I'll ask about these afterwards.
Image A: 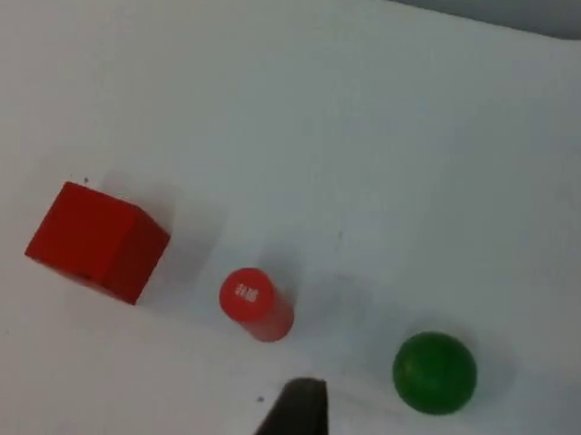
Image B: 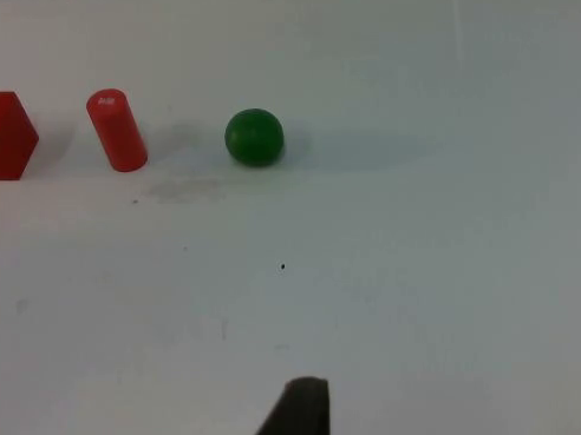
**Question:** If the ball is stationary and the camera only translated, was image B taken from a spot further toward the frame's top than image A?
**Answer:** no

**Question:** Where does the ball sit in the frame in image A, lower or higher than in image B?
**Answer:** lower

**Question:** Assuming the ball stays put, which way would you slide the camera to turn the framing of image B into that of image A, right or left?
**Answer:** left

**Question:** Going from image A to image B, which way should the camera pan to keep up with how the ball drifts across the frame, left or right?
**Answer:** left

